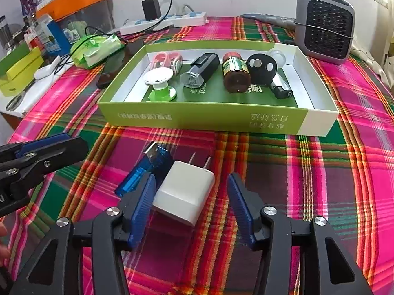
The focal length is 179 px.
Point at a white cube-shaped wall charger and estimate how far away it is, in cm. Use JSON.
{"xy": [184, 194], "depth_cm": 11.4}
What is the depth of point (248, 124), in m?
0.15
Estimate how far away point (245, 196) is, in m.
0.09
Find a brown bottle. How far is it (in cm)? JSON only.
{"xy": [236, 72], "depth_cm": 18.0}
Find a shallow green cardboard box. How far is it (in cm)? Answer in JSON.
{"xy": [214, 119], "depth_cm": 15.4}
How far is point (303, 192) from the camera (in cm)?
11.7
